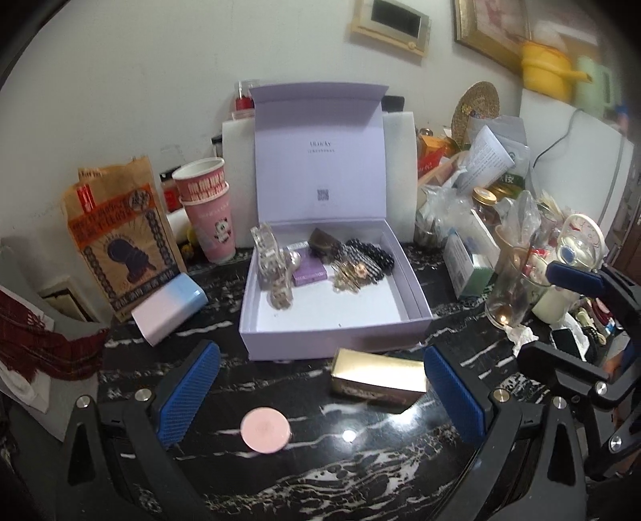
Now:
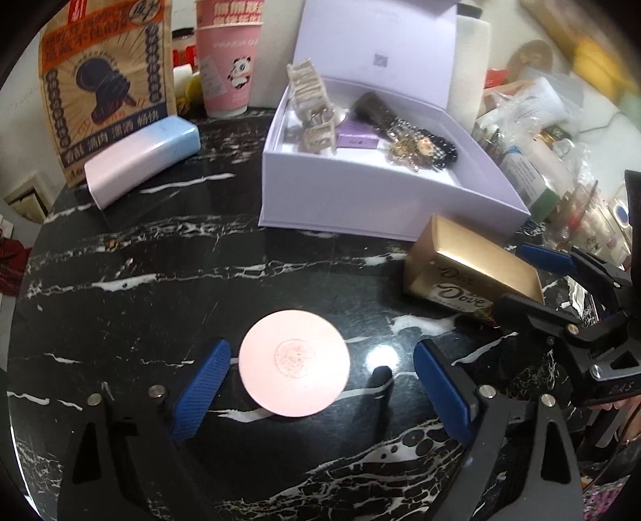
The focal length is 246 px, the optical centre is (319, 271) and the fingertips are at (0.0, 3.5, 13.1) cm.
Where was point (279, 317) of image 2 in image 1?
[257, 410]
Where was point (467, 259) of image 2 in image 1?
[356, 376]
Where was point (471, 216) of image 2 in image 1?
[386, 334]
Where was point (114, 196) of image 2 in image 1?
[160, 339]
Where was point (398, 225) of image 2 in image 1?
[327, 351]
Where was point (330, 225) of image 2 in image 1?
[288, 357]
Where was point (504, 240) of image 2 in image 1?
[416, 339]
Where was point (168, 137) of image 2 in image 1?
[186, 298]
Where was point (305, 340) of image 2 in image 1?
[268, 421]
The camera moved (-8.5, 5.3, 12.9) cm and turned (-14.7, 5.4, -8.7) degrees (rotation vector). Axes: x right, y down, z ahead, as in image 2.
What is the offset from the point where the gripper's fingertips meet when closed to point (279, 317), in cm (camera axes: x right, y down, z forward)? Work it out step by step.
In image 1: (257, 410)
Lens distortion: too large to triangulate
Estimated depth ≈ 11.4 cm
Right of the camera = (x - centre x) · depth / focal length = (279 - 319) · 11.4 / 246 = -1.9 cm
Down from the camera = (y - centre y) · depth / focal length = (317 - 271) · 11.4 / 246 = 2.1 cm
From the fingertips = (right, down, depth) - fingertips = (-1.9, 2.1, 11.4) - (0.0, 3.5, 13.1) = (-1.9, -1.4, -1.7) cm
Between the fingers? maybe
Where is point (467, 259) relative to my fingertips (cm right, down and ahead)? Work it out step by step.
In image 1: (356, 376)
Lens distortion: too large to triangulate
Estimated depth ≈ 12.2 cm
Right of the camera ≈ 8.4 cm
Down from the camera ≈ -0.7 cm
From the fingertips = (right, down, depth) - fingertips = (8.4, -0.7, 12.2) - (0.0, 3.5, 13.1) = (8.4, -4.2, -0.9) cm
Between the fingers? no
